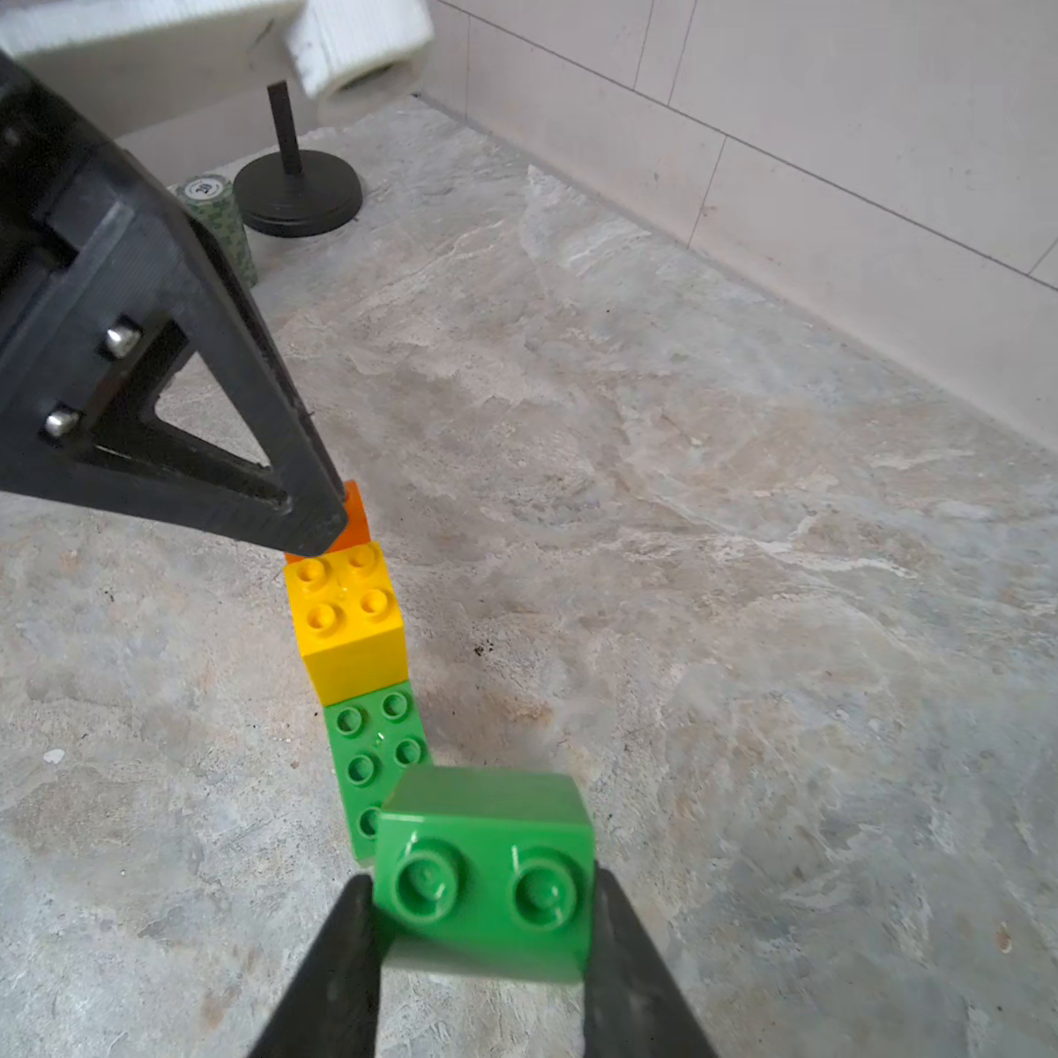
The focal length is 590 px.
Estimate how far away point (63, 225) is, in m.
0.12
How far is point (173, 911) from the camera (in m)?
0.26
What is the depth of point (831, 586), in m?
0.36
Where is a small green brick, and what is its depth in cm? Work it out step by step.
Location: (486, 835)
Edge pixels: (375, 863), (593, 880)
Size in the image = √((593 − 375)² + (880 − 863)²) = 219 px
Actual size ≈ 3.3 cm
Depth = focal length × actual size ÷ size in the image = 590 × 3.3 ÷ 219 = 8.9 cm
